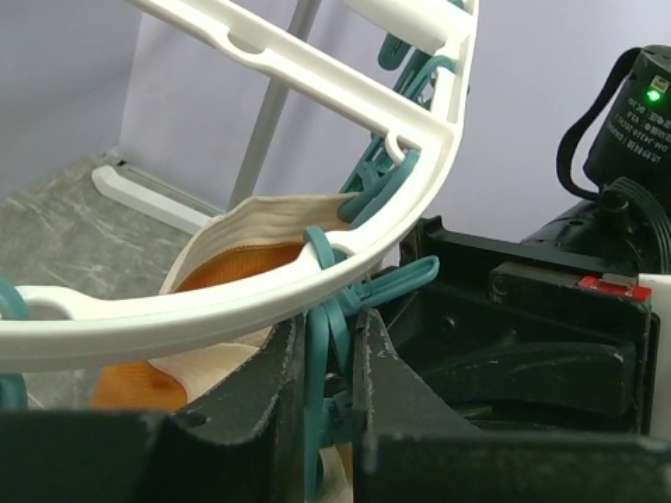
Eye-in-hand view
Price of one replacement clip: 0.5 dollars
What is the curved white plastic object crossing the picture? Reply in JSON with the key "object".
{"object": "frame of a clip hanger"}
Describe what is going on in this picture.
A close-up view shows dark gripper fingers around a teal clip that hangs from a curved white plastic frame. Orange and cream fabric hangs behind the frame. On the right is black robotic equipment with a green light, and a grey floor and pale walls are in the background.
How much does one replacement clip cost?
One replacement clip costs 0.5 dollars.
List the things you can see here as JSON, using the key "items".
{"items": ["white plastic hanger frame", "teal clips", "orange and cream fabric", "dark gripper fingers", "black robotic equipment", "grey floor", "pale wall"]}
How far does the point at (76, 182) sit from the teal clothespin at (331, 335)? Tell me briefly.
It's about 69.5 centimetres.
